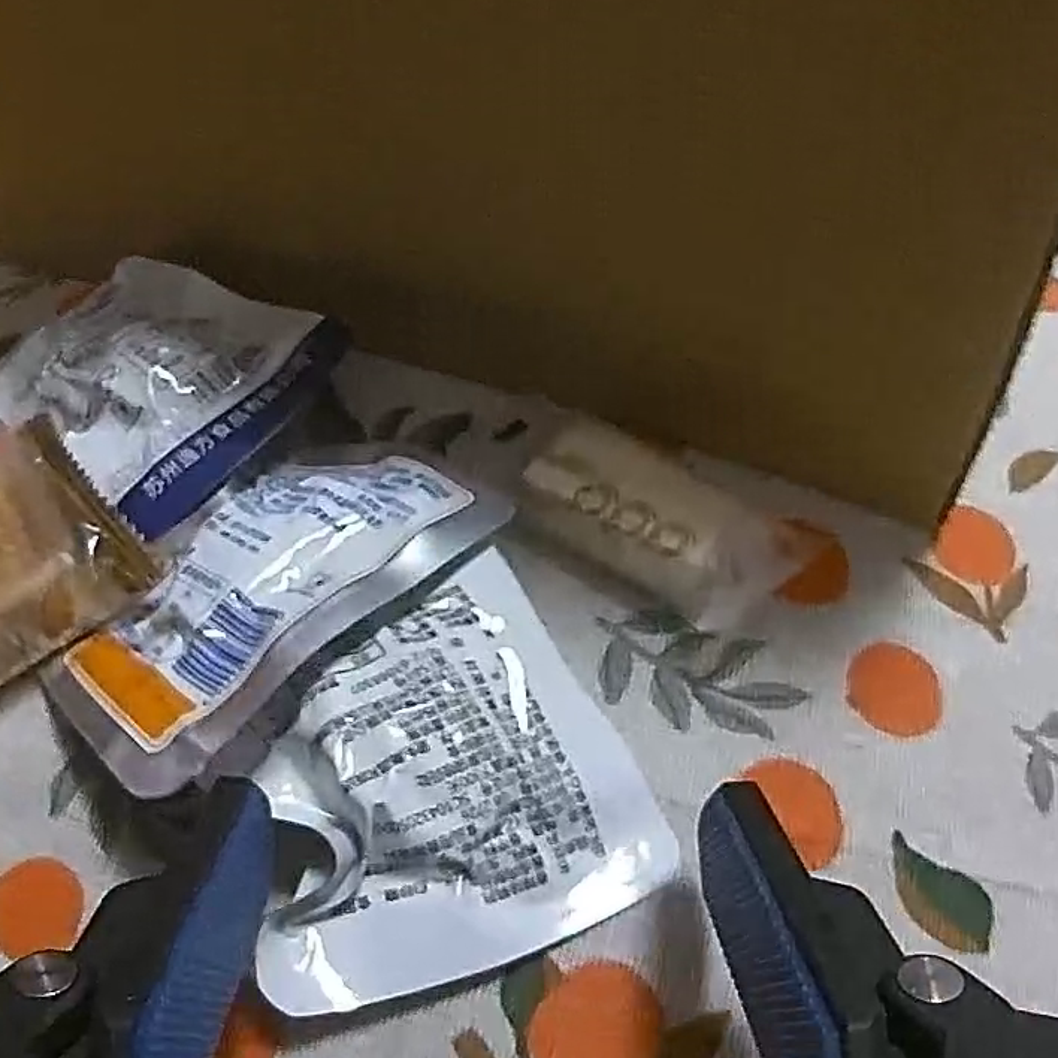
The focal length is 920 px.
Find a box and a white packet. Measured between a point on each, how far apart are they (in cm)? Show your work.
Box: at (670, 111), depth ≈ 13.1 cm
White packet: at (504, 812), depth ≈ 12.7 cm
Difference across the image ≈ 10.9 cm
Depth difference = 13.1 − 12.7 = 0.4 cm
Distance = √(difference across the image² + depth difference²) = √(10.9² + 0.4²) = 10.9 cm
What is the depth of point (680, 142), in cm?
13.5
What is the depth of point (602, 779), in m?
0.136
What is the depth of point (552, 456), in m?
0.169
